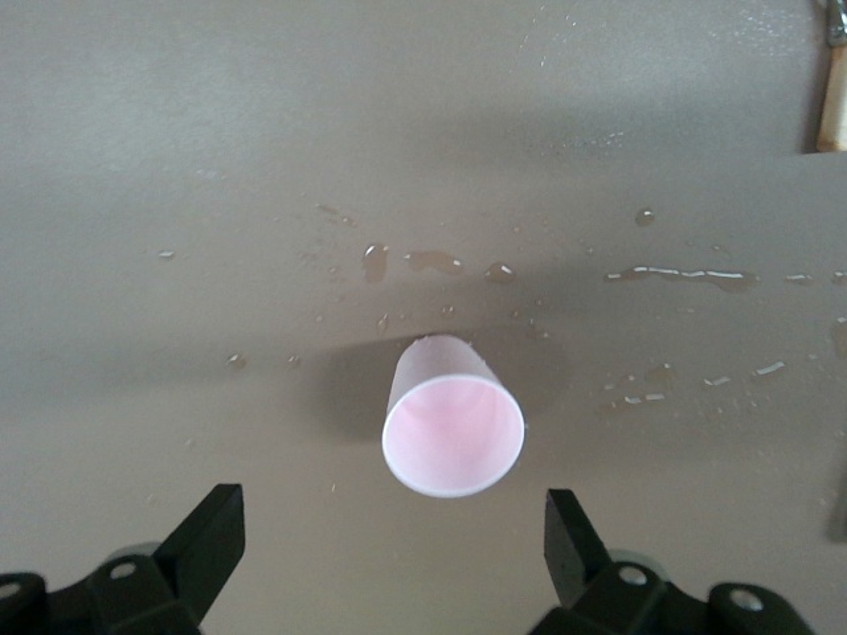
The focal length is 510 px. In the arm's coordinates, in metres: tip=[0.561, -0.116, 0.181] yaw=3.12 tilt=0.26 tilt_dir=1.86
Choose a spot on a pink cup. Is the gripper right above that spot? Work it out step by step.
Pink cup: pixel (437, 459)
Where the gripper would land: (388, 325)
Offset right in the image ≈ 0.025 m
Offset up in the image ≈ -0.067 m
Image right, in the arm's axes = (cos(yaw), sin(yaw)) = (cos(3.12), sin(3.12)) = (-1.000, 0.022)
Image up, in the arm's axes = (-sin(yaw), cos(yaw)) = (-0.022, -1.000)
Move = offset right × image right + offset up × image up = 0.025 × (-1.000, 0.022) + (-0.067) × (-0.022, -1.000) = (-0.024, 0.068) m
Target = tip + move = (0.561, -0.116) + (-0.024, 0.068) = (0.537, -0.048) m
Distance to move = √((-0.024)² + 0.068²) = 0.072 m
Lined up (within 0.02 m)? 0.072 ≥ 0.02, so no
